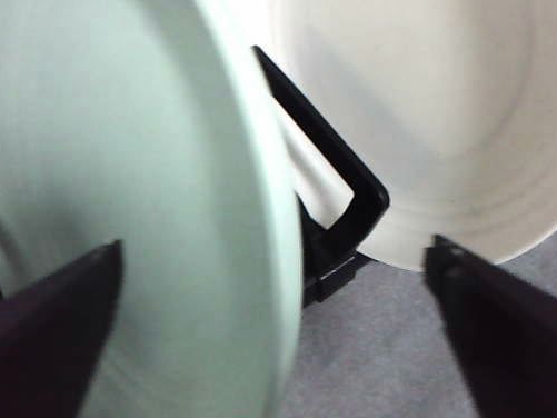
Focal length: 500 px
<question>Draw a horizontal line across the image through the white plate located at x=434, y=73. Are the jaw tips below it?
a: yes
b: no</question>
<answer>a</answer>
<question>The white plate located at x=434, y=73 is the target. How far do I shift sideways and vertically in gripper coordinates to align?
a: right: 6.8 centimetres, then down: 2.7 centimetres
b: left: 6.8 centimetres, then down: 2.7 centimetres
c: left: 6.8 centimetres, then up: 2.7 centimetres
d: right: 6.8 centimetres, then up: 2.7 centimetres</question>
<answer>d</answer>
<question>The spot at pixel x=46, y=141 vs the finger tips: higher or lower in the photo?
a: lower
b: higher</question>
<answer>b</answer>
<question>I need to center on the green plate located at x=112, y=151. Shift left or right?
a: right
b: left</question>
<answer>b</answer>
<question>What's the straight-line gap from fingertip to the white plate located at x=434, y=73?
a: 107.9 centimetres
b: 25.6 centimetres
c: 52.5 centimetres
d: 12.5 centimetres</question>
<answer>d</answer>
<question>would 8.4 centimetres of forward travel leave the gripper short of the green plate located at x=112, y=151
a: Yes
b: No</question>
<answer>b</answer>
